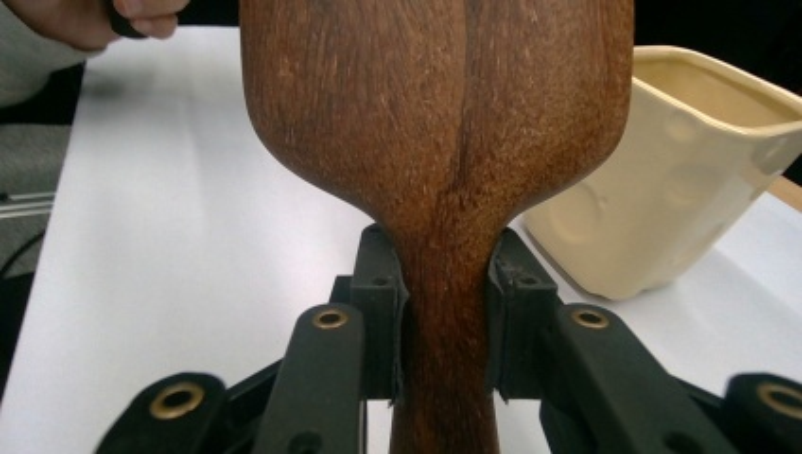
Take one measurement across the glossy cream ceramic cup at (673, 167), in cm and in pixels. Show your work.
Physical span ~ 13.1 cm
Endpoints: (591, 293), (738, 70)
Span in pixels = sqrt((738 - 591)**2 + (293 - 70)**2) = 267 px
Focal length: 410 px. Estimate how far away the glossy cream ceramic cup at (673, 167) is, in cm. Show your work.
Depth = focal length * physical span / span in pixels = 410 * 13.1 / 267 = 20.1 cm
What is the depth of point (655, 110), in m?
0.164
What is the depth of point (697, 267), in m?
0.257
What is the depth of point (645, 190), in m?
0.174
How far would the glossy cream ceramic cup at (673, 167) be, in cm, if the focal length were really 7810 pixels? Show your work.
Depth = focal length * physical span / span in pixels = 7810 * 13.1 / 267 = 383.2 cm
